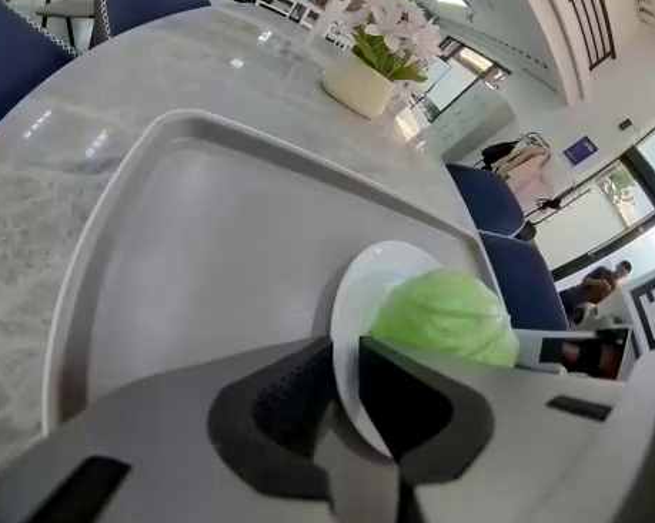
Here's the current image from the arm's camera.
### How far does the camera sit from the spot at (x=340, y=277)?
roughly 141 millimeters

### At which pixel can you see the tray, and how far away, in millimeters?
(x=177, y=232), 100 millimeters

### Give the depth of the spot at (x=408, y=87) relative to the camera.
roughly 345 millimeters

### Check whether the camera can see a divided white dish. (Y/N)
N

